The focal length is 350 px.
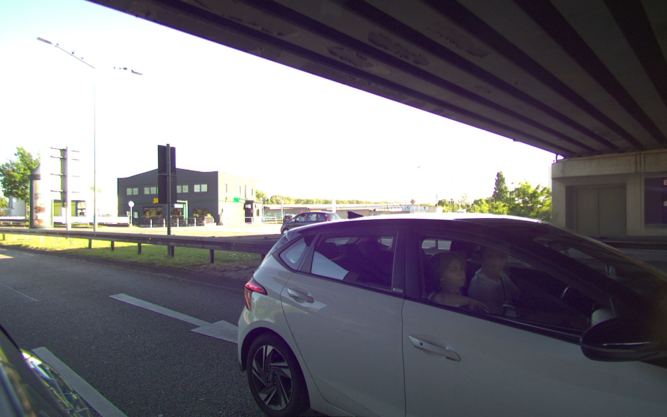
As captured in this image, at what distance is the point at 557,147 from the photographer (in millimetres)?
19648

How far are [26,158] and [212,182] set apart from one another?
2244cm

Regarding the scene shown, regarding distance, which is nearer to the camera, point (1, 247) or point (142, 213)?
point (1, 247)

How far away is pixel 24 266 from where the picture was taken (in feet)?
35.8

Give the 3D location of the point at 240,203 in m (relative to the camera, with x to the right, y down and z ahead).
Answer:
(-13.50, -0.64, 53.17)

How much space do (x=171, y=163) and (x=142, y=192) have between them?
1815 inches

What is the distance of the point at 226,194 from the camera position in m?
49.5

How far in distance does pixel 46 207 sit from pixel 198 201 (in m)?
22.1

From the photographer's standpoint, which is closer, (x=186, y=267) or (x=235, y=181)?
(x=186, y=267)

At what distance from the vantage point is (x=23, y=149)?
43.5 m

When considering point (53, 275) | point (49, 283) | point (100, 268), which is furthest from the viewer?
point (100, 268)

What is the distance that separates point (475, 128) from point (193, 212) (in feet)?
141

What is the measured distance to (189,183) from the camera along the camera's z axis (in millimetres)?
48874

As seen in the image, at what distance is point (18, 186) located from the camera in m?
42.9

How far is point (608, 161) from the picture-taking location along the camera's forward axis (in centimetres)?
1983

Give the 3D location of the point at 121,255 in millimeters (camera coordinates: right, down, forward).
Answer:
(-6800, 1532, 11372)

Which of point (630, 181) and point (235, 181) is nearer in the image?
point (630, 181)

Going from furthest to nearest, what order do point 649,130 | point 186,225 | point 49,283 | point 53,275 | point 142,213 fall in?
point 142,213 > point 186,225 > point 649,130 > point 53,275 > point 49,283

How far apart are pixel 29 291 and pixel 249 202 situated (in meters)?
48.1

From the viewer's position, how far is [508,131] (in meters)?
15.3

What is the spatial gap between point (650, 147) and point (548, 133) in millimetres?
8304

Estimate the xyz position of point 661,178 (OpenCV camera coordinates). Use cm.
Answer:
(1762, -147, 1834)

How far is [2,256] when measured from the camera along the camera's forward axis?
45.8 ft
